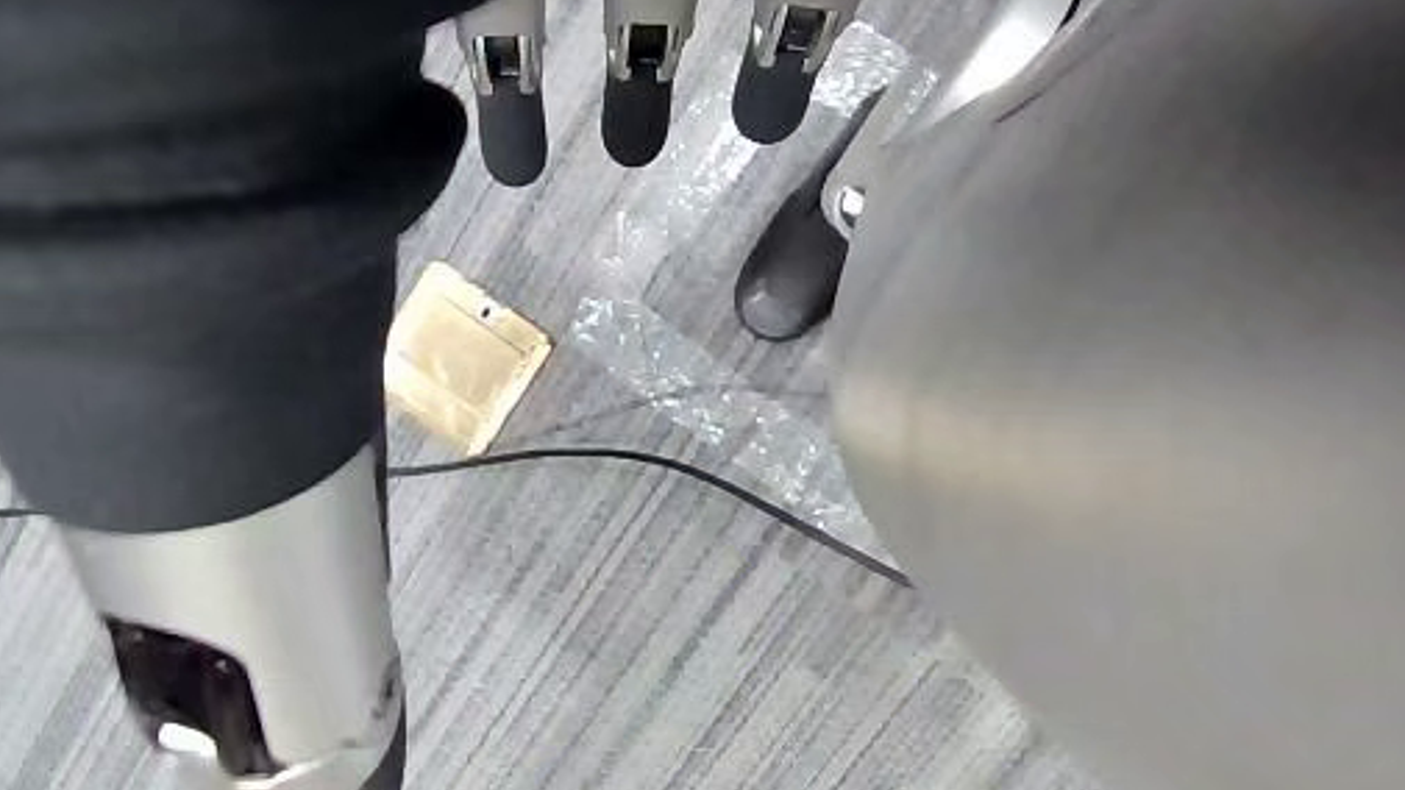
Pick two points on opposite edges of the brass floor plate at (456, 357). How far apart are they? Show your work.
Actual size ~ 12.1 cm
Edges: (416, 418), (495, 300)
Apparent size = sqrt((495 - 416)**2 + (418 - 300)**2) = 142 px
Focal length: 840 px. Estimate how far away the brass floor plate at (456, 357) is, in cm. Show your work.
Distance from the camera = focal length * actual size / apparent size = 840 * 12.1 / 142 = 71.6 cm
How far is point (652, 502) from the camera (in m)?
0.650
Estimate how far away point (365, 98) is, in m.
0.048
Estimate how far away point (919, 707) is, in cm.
61.5
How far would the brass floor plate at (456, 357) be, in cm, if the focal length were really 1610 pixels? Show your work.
Distance from the camera = focal length * actual size / apparent size = 1610 * 12.1 / 142 = 137.2 cm
